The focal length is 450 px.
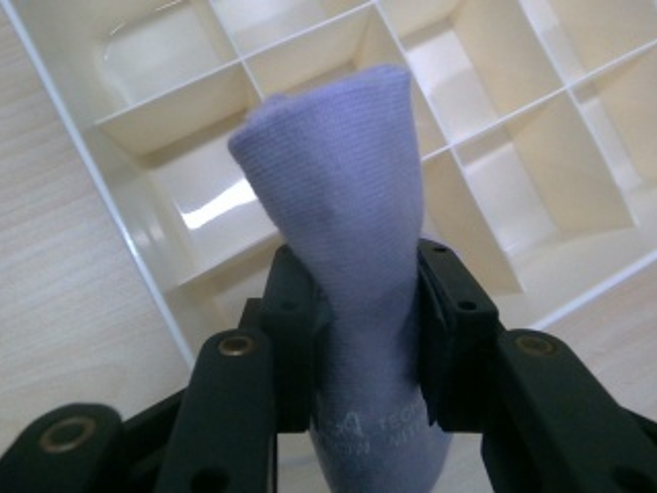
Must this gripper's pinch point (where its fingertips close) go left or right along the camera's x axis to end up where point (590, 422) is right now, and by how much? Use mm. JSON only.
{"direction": "right", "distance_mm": 25}

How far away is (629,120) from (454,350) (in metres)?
0.219

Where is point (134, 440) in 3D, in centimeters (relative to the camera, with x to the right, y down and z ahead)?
(-2.8, 2.8, 6.3)

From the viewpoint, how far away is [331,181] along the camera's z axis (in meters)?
0.074

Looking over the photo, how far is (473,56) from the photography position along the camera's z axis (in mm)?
224

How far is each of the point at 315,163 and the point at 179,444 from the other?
0.148 feet

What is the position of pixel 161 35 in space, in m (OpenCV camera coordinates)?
(-0.078, -0.098, 0.204)

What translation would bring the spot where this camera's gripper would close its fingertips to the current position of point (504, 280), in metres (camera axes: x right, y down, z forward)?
(0.065, 0.006, 0.070)

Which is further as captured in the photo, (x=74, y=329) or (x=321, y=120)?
(x=74, y=329)

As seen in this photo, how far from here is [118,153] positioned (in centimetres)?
16.8

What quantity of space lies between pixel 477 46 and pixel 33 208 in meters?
0.220

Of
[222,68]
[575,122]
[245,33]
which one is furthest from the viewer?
[245,33]

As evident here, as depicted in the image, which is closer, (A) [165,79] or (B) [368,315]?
(B) [368,315]

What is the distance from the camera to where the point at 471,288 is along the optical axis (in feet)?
0.272

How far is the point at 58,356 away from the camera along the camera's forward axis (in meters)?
0.191

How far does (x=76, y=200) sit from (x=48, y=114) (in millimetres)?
41

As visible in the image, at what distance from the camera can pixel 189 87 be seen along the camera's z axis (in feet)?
0.530

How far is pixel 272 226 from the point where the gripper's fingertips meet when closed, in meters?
0.100

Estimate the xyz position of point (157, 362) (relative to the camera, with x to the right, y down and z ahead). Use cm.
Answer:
(-7.7, 5.2, 19.7)

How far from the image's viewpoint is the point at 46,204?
194 millimetres

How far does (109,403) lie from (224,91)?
0.471 feet

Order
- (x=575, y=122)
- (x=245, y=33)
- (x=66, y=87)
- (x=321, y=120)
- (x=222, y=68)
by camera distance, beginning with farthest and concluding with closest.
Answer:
(x=245, y=33) > (x=575, y=122) > (x=222, y=68) > (x=66, y=87) > (x=321, y=120)

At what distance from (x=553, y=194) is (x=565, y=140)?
0.033 metres

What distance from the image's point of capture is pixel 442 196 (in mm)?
196

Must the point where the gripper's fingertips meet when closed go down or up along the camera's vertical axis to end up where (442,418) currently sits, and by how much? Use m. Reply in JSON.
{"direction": "down", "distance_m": 0.024}

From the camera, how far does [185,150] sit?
0.202 metres

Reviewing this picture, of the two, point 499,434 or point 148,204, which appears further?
point 148,204
